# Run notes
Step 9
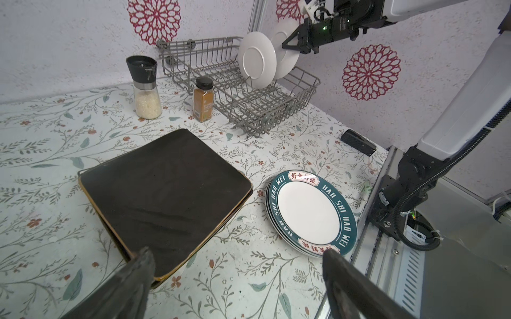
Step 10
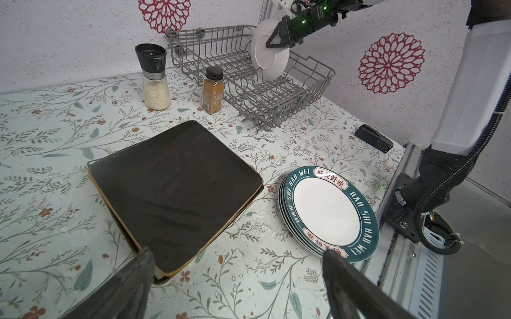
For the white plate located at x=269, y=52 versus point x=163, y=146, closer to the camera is point x=163, y=146.
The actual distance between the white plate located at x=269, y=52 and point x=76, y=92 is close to 57.1 cm.
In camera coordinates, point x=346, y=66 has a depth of 68.4 cm.
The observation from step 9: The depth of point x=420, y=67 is 54.7 cm.
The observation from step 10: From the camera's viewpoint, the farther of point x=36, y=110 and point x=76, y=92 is point x=76, y=92.
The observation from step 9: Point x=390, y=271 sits 33.8 cm from the camera.
